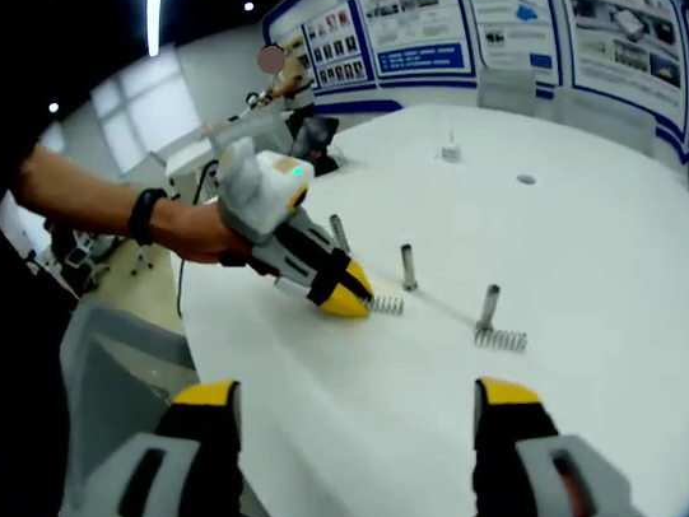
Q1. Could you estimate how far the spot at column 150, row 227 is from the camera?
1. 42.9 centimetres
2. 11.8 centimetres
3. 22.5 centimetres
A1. 3. 22.5 centimetres

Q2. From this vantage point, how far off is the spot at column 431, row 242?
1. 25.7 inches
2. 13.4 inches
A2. 2. 13.4 inches

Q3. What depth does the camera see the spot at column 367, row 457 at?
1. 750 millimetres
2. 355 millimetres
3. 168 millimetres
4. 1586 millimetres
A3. 3. 168 millimetres

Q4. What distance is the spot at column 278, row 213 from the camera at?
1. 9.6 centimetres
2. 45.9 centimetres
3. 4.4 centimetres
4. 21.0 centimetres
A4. 4. 21.0 centimetres

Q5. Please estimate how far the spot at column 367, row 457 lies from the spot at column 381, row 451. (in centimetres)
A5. 1.2 centimetres

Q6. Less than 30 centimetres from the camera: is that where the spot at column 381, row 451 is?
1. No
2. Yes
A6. 2. Yes

